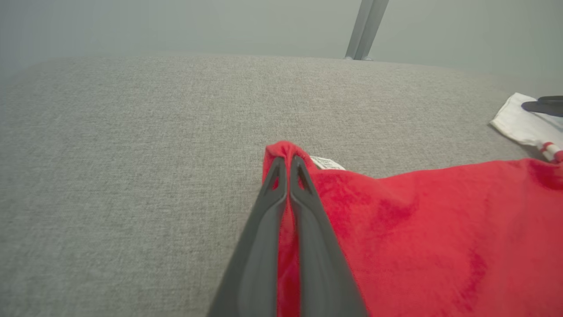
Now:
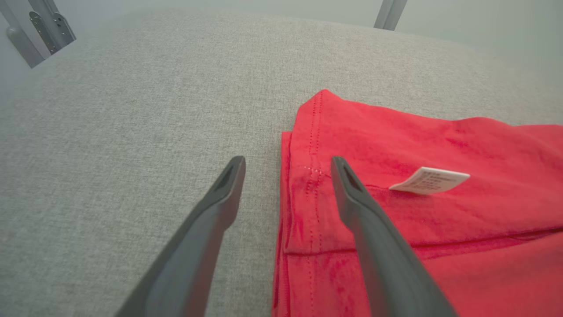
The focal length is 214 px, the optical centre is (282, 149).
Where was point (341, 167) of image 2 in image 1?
moved
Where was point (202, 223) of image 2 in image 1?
moved
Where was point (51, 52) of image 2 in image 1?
out of view
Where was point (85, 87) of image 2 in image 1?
out of view
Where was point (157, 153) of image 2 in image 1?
out of view
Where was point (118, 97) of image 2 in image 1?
out of view
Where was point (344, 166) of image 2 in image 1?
moved
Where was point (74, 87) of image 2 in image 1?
out of view
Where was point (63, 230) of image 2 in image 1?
out of view
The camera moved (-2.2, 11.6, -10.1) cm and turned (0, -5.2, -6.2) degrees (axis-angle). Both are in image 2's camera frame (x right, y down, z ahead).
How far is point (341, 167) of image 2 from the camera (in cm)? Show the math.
In image 1: it moved, so can't triangulate
Depth ≈ 9.4 cm
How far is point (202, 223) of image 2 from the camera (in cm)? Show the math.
In image 1: it moved, so can't triangulate
Depth ≈ 6.9 cm
